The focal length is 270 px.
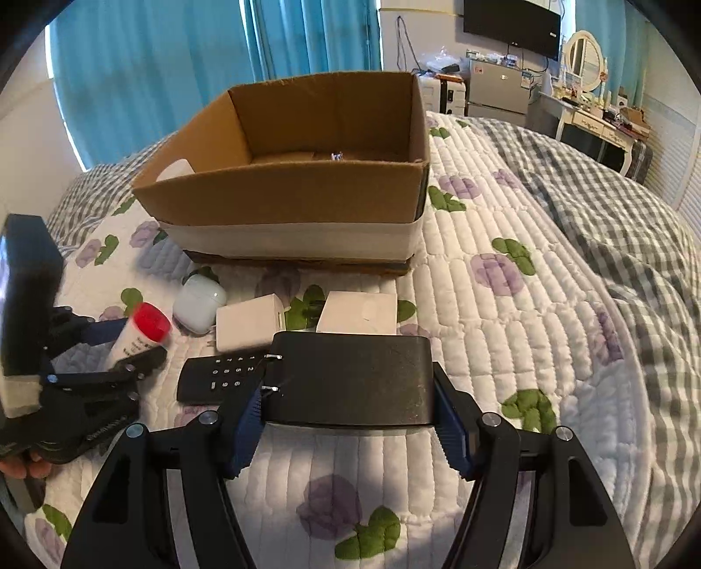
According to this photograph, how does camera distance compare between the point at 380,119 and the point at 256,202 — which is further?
the point at 380,119

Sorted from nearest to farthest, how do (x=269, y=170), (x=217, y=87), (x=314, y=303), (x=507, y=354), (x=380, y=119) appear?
(x=269, y=170), (x=507, y=354), (x=314, y=303), (x=380, y=119), (x=217, y=87)

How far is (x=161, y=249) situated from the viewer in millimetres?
246

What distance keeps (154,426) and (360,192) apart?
231 millimetres

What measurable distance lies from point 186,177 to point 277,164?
0.065 metres

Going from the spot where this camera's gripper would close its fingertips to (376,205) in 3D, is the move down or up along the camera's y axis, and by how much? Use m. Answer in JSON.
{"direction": "up", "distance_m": 0.088}

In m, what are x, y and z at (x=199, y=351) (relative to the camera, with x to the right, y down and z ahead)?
(-0.128, 0.049, 0.201)

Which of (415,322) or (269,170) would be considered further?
(415,322)

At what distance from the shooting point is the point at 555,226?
201 millimetres

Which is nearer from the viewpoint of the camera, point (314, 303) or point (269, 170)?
point (269, 170)

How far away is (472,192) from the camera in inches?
10.02

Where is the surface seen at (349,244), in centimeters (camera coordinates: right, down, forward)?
(0.0, -3.5, 18.4)

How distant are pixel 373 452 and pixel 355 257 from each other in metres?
0.135

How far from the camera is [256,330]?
7.41 inches

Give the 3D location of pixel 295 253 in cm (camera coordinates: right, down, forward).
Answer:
(-4.1, -3.1, 20.0)

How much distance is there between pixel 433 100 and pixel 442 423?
5.542 feet

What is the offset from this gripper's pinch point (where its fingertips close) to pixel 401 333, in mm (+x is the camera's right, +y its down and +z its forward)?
(36, -8, 62)

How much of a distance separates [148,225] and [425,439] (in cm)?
36.4

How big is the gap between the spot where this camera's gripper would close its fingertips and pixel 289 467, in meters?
0.087

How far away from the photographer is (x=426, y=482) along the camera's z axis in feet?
0.417

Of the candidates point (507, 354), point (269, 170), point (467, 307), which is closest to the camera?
point (269, 170)

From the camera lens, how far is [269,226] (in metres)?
0.175

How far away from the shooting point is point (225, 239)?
0.626 feet

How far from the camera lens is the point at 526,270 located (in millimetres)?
185

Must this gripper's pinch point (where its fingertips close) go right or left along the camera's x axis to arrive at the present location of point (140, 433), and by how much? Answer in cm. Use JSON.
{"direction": "left", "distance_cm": 6.5}

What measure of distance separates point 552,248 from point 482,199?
9.3 cm

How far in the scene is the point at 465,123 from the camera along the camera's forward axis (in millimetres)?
347
